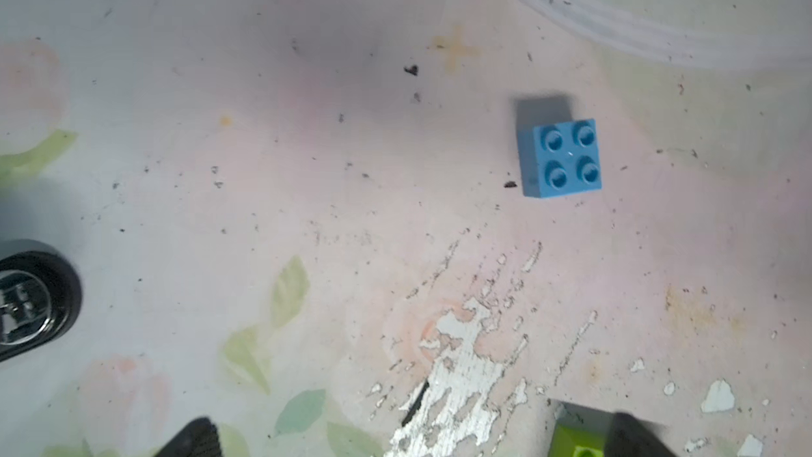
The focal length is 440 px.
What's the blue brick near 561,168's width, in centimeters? 3.6 centimeters
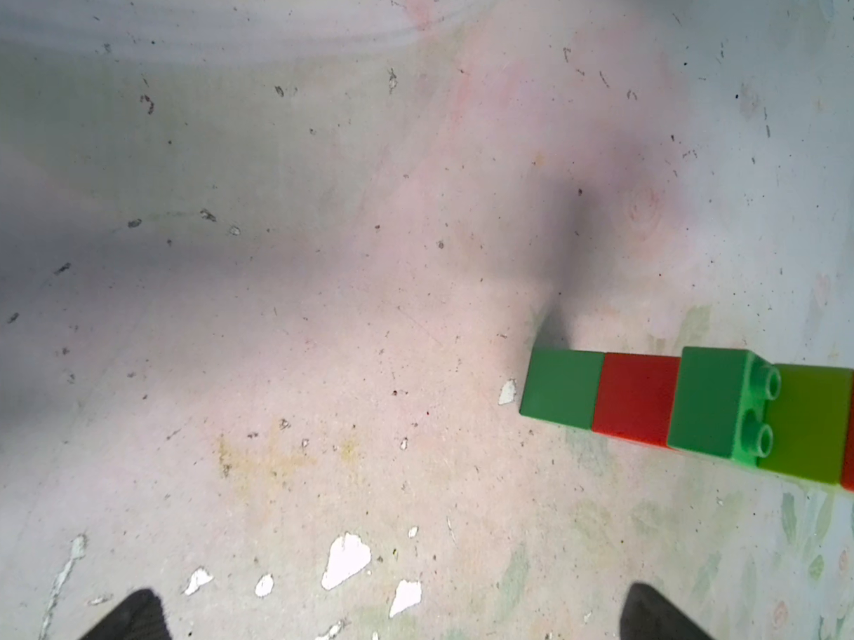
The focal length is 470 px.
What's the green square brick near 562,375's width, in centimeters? 3.4 centimeters
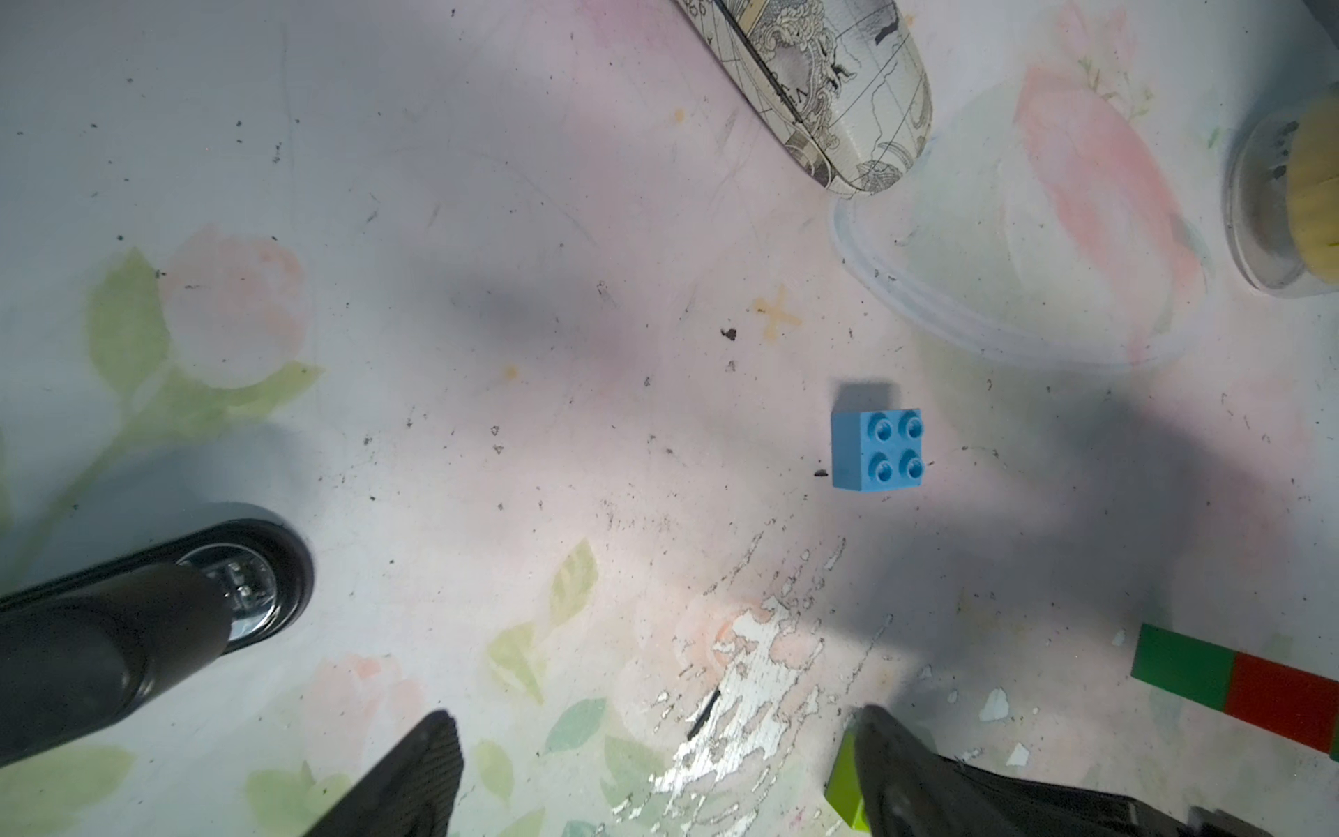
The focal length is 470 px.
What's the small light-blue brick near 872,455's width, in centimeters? 3.7 centimeters
